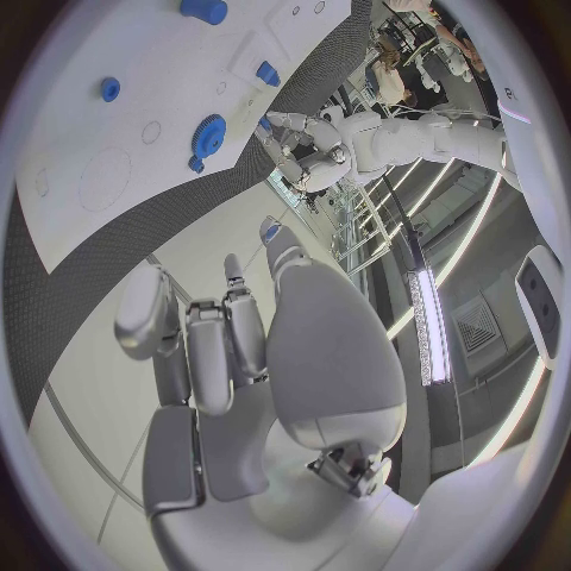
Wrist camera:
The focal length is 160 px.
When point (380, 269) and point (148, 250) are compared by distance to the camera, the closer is point (148, 250).
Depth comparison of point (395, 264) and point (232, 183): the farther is point (395, 264).
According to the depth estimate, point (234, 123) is 22.3 centimeters from the camera.
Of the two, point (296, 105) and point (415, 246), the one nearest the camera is point (296, 105).
